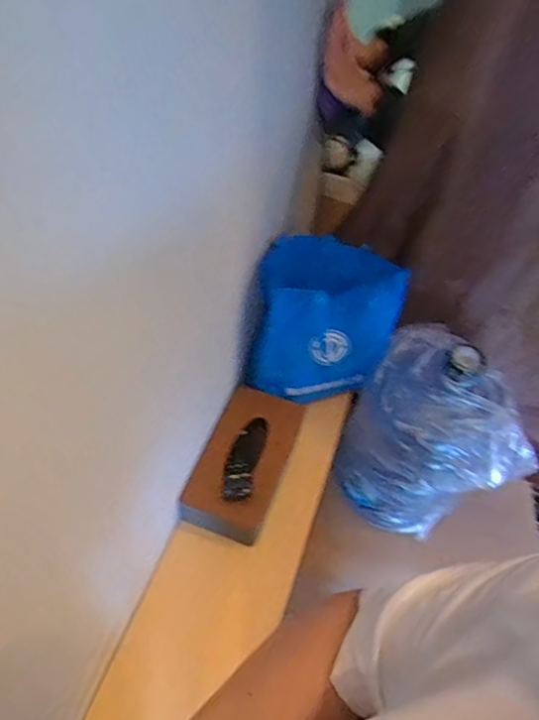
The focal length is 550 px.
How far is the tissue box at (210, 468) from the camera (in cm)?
91.2
